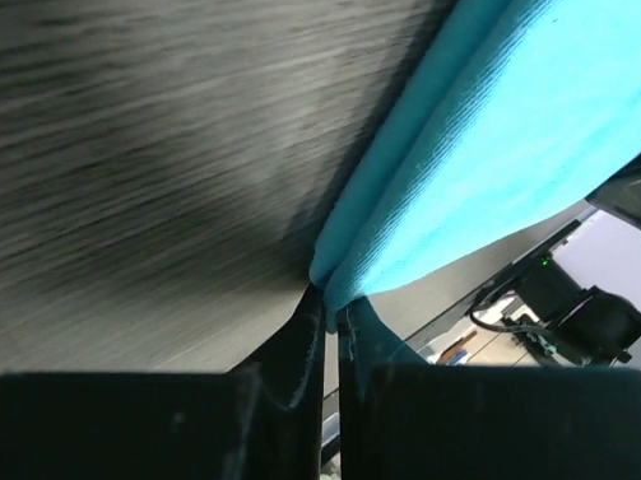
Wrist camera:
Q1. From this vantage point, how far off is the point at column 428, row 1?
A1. 7.6 cm.

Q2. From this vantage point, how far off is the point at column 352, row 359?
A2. 8.4 cm.

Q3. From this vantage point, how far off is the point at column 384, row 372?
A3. 3.7 cm.

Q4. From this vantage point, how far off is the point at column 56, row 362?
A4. 9.3 cm.

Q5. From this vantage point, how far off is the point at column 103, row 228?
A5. 7.1 cm.

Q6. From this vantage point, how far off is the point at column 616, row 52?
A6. 12.6 cm.

